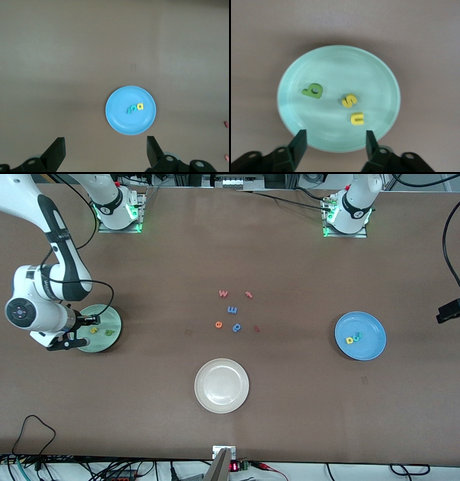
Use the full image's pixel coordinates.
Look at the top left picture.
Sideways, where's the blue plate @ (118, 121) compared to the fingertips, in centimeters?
2.0 cm right
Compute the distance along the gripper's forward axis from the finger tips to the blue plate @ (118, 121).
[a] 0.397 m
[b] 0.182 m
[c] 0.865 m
a
